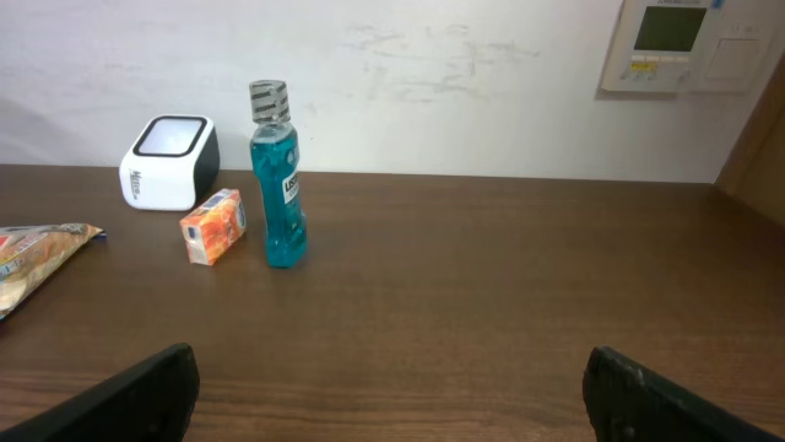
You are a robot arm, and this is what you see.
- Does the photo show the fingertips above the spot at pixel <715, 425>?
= yep
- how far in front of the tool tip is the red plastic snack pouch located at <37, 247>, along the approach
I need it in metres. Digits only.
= 0.246
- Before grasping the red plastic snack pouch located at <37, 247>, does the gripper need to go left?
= yep
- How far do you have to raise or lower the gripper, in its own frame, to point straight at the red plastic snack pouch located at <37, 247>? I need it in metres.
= down by 0.103
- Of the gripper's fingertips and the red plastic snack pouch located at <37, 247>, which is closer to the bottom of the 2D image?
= the gripper's fingertips
